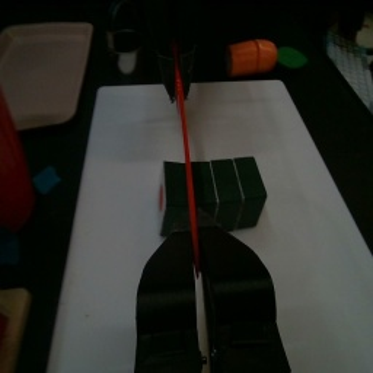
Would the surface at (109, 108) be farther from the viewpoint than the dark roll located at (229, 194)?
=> Yes.
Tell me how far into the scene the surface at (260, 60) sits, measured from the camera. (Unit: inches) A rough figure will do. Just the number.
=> 14
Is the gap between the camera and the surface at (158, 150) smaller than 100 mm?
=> No.
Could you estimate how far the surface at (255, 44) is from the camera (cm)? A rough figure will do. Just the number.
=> 36
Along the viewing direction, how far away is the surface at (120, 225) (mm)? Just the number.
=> 222
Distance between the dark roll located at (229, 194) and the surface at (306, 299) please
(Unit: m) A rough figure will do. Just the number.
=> 0.09
